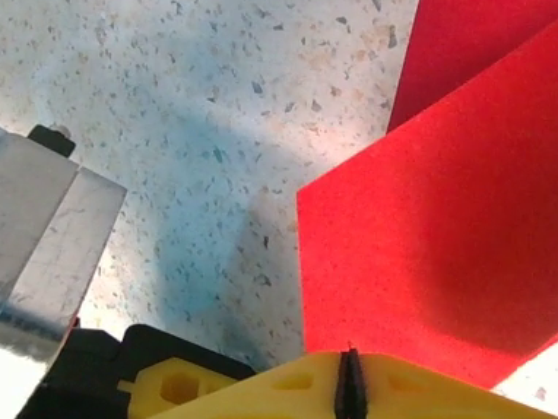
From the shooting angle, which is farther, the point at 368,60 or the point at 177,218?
the point at 177,218

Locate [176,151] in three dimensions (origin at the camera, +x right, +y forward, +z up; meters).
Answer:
(-0.032, 0.185, 0.019)

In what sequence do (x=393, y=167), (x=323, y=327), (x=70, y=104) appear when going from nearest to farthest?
(x=393, y=167) → (x=323, y=327) → (x=70, y=104)

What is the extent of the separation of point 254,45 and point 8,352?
9.2 cm

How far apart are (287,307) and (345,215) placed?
0.147 ft

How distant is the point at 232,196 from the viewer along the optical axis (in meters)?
0.168

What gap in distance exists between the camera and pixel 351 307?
131 mm

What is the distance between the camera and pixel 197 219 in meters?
0.184

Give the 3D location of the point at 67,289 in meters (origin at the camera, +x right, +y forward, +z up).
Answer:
(-0.032, 0.093, -0.012)

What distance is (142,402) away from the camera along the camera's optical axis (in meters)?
0.142

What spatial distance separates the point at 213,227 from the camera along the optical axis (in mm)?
178

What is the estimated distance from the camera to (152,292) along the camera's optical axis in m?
0.213

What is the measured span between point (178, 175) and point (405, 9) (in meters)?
0.097

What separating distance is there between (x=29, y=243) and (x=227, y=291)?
0.093 metres

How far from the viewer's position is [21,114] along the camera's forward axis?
0.267 meters

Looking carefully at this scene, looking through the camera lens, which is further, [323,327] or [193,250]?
[193,250]

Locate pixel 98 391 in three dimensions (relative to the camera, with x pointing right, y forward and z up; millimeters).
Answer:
(-41, 139, -42)

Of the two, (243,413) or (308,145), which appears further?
(308,145)

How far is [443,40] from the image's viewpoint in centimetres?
10.6

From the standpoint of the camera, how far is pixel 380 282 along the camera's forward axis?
12.2 centimetres

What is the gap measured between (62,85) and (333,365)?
189 mm

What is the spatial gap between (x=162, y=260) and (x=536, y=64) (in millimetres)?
148

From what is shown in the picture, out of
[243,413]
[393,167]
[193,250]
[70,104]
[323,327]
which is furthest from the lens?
[70,104]
